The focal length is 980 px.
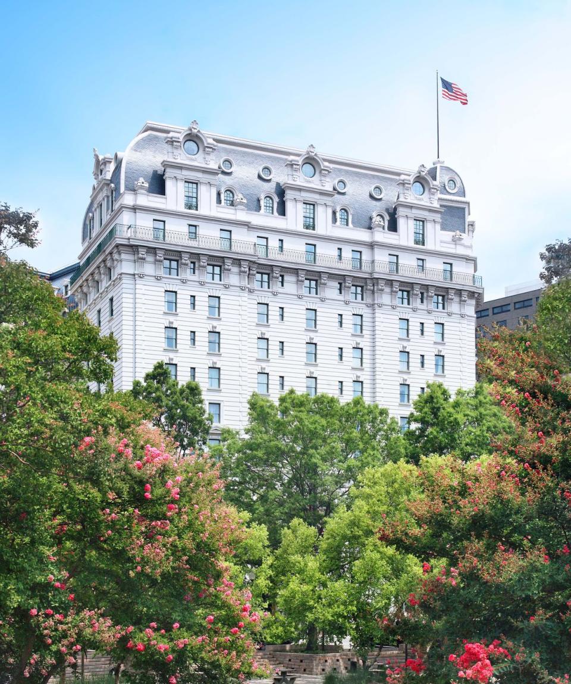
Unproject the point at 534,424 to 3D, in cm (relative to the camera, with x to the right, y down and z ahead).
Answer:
(565, 188, 2219)

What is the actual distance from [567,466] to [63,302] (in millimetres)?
13659

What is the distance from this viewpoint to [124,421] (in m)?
26.6

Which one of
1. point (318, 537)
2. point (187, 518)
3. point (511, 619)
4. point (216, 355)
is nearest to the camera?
point (511, 619)

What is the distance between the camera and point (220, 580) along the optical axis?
28953mm

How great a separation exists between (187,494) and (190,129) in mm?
51347

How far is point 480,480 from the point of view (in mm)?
24047

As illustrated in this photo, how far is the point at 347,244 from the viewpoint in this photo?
79625mm

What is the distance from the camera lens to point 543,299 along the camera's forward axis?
23469 mm

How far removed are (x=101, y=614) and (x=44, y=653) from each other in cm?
225

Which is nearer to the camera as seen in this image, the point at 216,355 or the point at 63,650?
the point at 63,650

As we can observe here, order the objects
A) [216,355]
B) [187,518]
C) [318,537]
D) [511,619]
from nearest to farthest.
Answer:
[511,619], [187,518], [318,537], [216,355]

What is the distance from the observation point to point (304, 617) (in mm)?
44562

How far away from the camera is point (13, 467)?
22.0 meters

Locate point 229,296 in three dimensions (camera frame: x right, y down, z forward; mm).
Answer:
(-4185, -3424, 73625)

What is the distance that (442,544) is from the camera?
984 inches

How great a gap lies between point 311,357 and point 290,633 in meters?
33.3

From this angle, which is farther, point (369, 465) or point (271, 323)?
point (271, 323)

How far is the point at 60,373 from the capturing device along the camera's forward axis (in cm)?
2377

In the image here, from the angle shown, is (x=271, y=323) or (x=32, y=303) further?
(x=271, y=323)

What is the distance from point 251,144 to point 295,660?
44.0 metres

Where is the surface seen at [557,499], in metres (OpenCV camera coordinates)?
(5.98, 3.47, 21.52)

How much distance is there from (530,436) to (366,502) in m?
22.7
